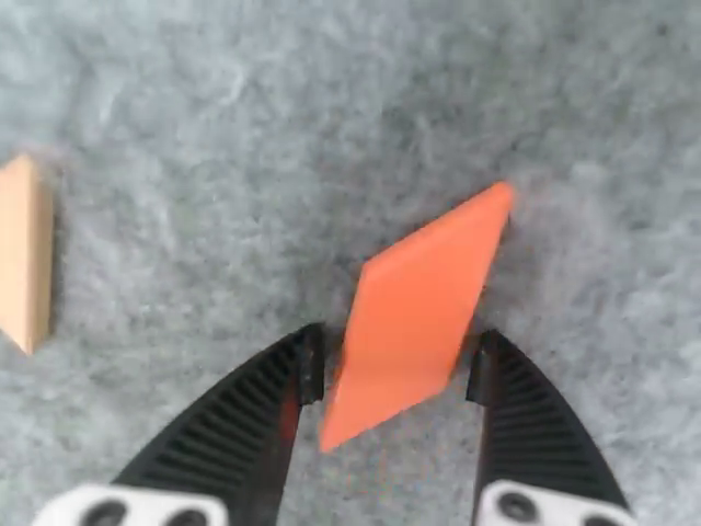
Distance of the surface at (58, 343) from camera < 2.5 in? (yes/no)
no
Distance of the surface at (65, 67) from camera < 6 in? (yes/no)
yes
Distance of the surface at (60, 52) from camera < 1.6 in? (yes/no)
no
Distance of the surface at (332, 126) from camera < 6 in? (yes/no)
yes
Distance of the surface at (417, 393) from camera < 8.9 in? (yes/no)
yes
